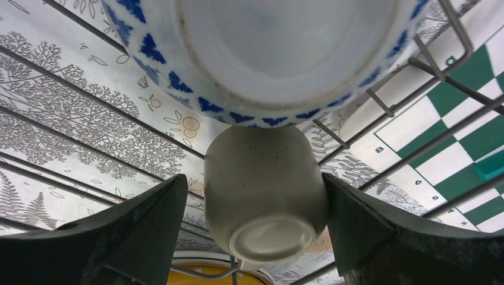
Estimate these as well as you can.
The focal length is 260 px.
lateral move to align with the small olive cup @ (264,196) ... right: 0.005 m
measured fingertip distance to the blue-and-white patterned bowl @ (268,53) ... 0.095 m
